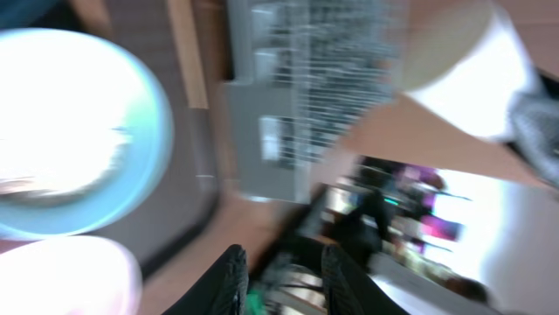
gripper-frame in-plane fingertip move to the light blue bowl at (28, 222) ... 14.3 centimeters left and 3.1 centimeters down.
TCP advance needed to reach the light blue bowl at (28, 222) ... 5.6 centimeters.
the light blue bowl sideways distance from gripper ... 14.3 centimeters left.
